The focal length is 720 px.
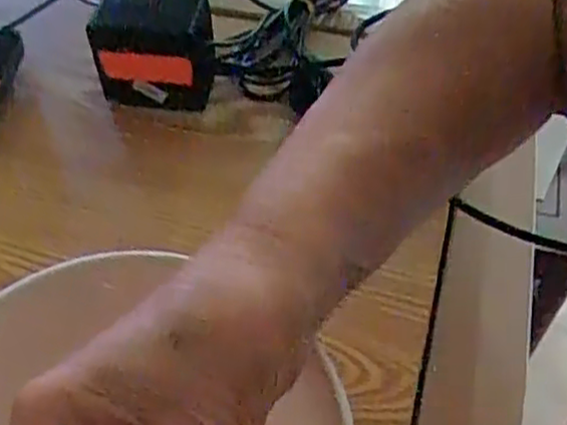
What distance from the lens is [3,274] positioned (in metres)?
0.446

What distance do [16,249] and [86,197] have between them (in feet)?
0.189

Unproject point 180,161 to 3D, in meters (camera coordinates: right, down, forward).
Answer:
(-0.072, -0.035, 0.502)

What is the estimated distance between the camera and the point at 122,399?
0.193 metres

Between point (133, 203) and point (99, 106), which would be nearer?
point (133, 203)

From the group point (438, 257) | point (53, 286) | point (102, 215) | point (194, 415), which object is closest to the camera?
point (194, 415)

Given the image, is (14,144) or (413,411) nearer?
(413,411)

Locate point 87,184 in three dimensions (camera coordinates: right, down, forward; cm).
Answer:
(-13.5, -1.9, 49.3)

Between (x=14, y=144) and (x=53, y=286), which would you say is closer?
(x=53, y=286)

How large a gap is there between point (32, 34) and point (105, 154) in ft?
0.425

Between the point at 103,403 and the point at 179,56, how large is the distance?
346 mm

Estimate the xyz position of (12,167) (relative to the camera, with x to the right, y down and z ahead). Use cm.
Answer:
(-19.1, -3.2, 50.4)

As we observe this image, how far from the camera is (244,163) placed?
1.636 feet

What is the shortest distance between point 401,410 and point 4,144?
33.5cm

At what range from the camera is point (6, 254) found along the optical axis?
45.5 cm

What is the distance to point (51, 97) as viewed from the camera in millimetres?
544

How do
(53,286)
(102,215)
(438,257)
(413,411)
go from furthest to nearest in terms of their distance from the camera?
(102,215) > (438,257) > (413,411) > (53,286)

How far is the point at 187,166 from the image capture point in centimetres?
50.2

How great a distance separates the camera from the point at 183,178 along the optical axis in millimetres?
500

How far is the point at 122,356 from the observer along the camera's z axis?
19.8 cm

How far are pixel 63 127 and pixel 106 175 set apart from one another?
69 millimetres

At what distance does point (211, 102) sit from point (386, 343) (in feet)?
0.723

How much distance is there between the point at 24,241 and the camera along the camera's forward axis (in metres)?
0.461
